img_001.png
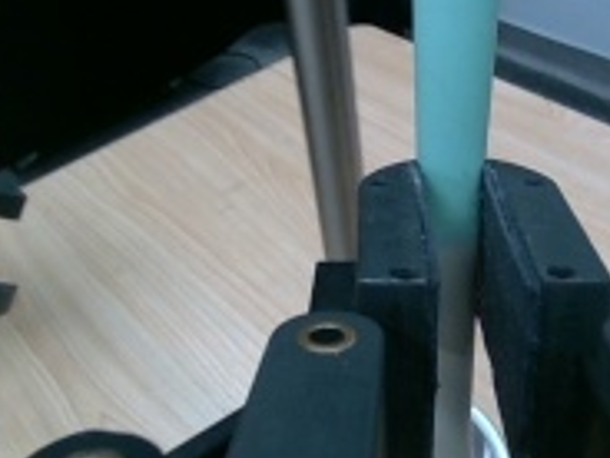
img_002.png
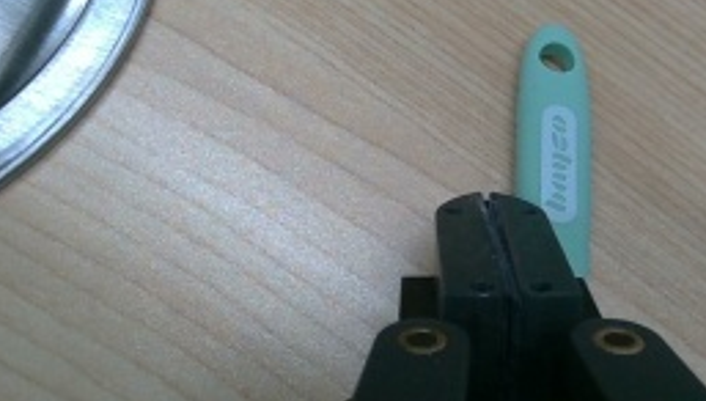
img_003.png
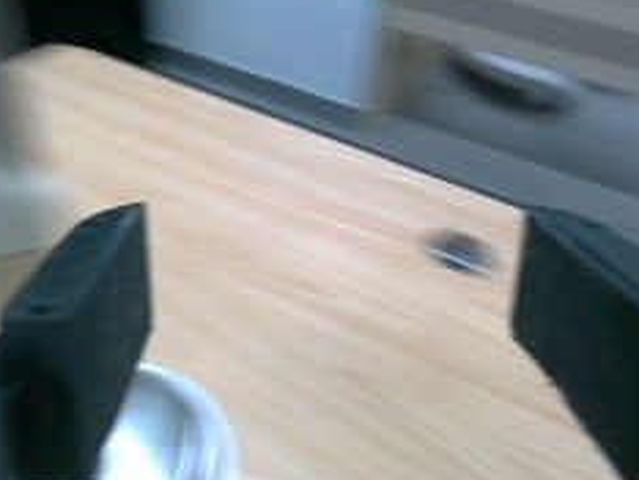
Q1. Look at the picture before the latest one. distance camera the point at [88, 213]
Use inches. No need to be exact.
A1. 4 inches

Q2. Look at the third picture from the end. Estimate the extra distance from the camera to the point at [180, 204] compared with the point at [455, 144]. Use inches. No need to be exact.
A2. 21 inches

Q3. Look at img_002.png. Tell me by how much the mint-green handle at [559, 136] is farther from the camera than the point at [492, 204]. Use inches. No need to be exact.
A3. 1 inch

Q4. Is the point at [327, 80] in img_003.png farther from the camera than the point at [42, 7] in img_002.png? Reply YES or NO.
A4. YES

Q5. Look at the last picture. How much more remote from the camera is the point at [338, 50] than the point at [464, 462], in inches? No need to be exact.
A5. 48 inches

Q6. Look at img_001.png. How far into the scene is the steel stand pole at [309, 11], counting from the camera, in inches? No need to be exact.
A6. 8 inches

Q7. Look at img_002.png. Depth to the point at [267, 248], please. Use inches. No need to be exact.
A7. 4 inches

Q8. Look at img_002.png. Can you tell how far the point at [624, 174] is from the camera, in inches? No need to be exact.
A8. 5 inches

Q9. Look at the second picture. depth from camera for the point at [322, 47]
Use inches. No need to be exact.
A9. 5 inches

